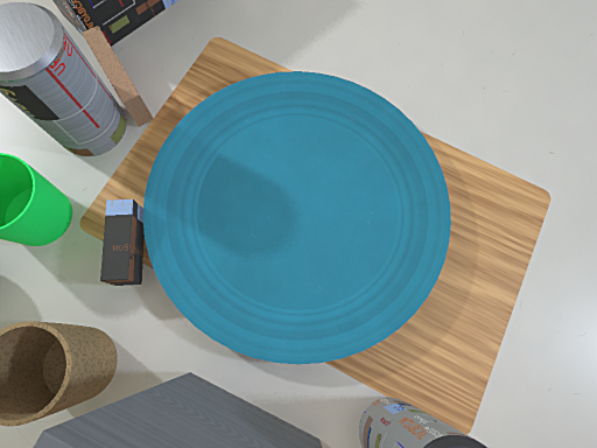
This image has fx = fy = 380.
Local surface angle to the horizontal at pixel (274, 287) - 0 degrees
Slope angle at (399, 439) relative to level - 90 degrees
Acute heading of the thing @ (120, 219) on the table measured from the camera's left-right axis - 86 degrees
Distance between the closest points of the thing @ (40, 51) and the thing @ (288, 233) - 5 centimetres
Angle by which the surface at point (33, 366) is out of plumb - 2 degrees
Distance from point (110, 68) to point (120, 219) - 14 centimetres
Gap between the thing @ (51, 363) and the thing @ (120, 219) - 4 centimetres
